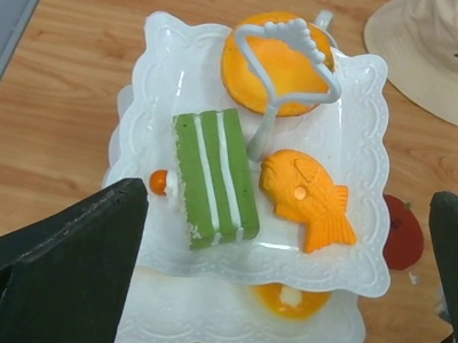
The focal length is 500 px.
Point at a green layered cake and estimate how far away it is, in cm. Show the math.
Pixel: (211, 145)
Edge pixels: (204, 113), (226, 242)
Span in pixels = √((226 - 204)² + (242 - 113)²) = 131 px
Physical span ≈ 6.5 cm
Distance = focal length × physical span / span in pixels = 500 × 6.5 / 131 = 24.8 cm
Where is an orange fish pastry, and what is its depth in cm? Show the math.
Pixel: (306, 194)
Edge pixels: (275, 152), (344, 243)
Span in pixels = √((344 - 275)² + (243 - 152)²) = 114 px
Physical span ≈ 5.9 cm
Distance = focal length × physical span / span in pixels = 500 × 5.9 / 114 = 25.9 cm
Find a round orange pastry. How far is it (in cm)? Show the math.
Pixel: (292, 303)
Edge pixels: (257, 296), (322, 307)
Span in pixels = √((322 - 257)² + (307 - 296)²) = 66 px
Physical span ≈ 4.7 cm
Distance = focal length × physical span / span in pixels = 500 × 4.7 / 66 = 35.6 cm
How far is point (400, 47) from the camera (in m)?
0.63
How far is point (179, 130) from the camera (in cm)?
24.4
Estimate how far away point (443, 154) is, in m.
0.59
